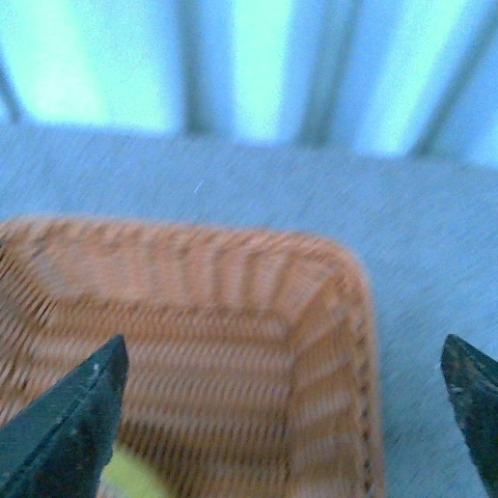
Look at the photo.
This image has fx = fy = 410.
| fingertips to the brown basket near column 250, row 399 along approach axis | 10 cm. |
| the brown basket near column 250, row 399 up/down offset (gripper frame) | Down: 14 cm. |
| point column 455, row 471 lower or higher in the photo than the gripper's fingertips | Lower. |
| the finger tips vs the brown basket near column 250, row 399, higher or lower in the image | Higher. |
